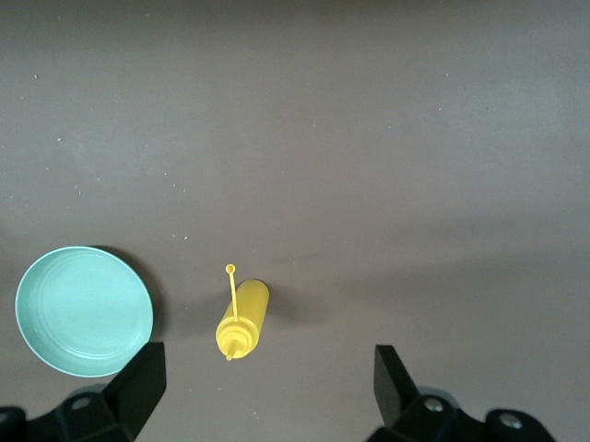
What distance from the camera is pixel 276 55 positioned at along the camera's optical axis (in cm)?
48.0

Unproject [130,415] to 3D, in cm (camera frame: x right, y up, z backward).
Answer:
(-5.6, -6.5, -11.8)

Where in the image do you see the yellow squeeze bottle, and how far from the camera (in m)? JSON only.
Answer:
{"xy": [242, 319], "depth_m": 0.389}

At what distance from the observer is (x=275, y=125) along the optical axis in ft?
1.616

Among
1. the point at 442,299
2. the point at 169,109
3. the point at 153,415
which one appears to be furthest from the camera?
the point at 153,415

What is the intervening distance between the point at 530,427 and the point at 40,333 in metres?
0.630

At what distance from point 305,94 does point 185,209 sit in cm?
23.3

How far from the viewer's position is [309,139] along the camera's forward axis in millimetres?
495

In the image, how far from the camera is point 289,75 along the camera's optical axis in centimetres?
48.3

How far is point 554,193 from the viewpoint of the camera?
19.71 inches

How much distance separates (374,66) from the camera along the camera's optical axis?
48.0 centimetres

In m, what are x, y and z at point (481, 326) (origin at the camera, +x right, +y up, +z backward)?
(0.275, -0.155, -0.529)

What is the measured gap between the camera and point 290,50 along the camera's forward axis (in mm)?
479

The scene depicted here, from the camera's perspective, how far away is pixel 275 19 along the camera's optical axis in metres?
0.474

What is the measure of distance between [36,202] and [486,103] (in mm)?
652

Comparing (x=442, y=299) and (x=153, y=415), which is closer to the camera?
(x=442, y=299)

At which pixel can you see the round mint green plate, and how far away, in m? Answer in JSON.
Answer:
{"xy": [84, 311], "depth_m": 0.529}

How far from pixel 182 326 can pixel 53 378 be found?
226 millimetres
